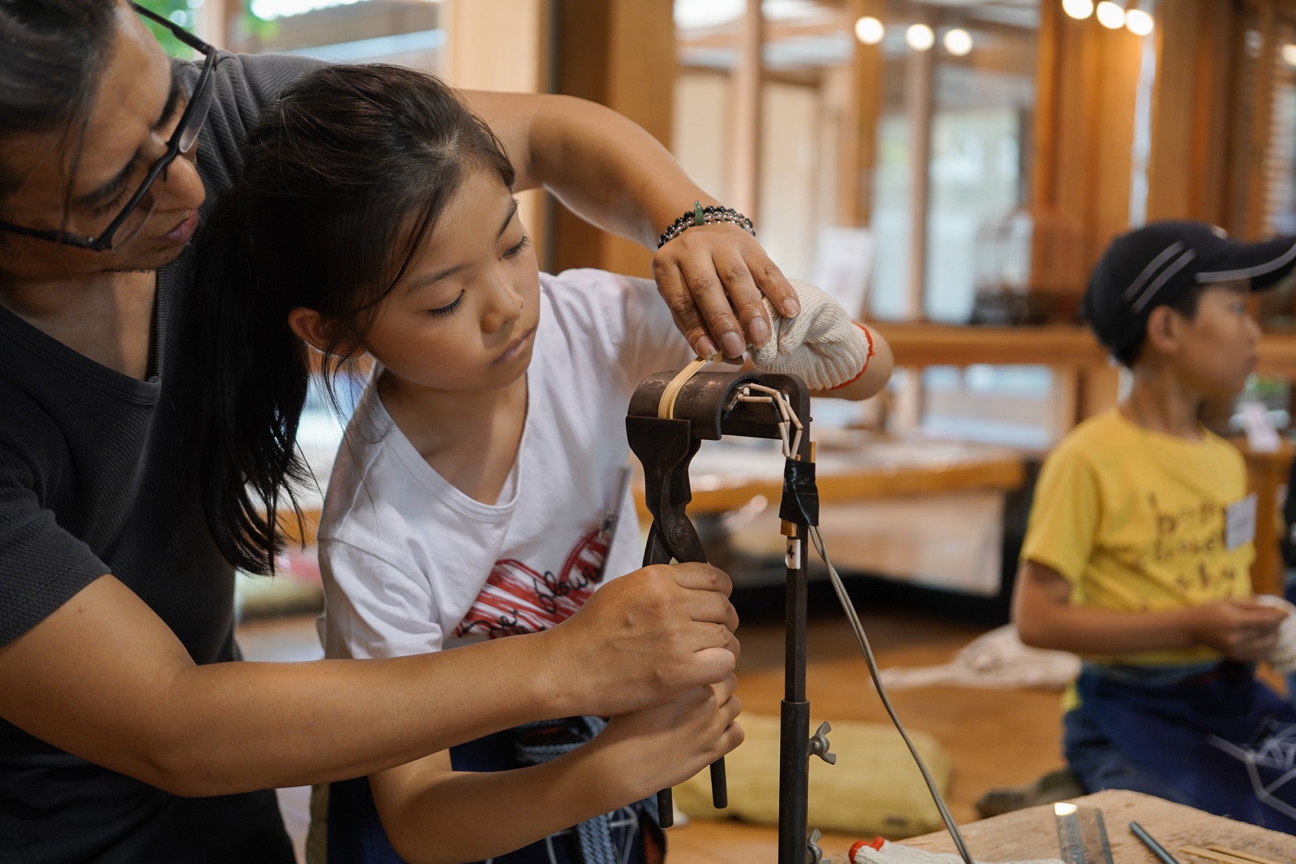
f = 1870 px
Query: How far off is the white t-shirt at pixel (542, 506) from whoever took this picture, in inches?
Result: 57.5 inches
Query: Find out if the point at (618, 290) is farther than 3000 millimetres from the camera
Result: nope
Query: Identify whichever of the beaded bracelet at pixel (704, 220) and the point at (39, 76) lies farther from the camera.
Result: the beaded bracelet at pixel (704, 220)
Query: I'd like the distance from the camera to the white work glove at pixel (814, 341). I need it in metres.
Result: 1.356 metres
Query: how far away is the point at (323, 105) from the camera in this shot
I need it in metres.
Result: 1.349 metres
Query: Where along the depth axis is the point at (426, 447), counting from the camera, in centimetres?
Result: 144.6 centimetres
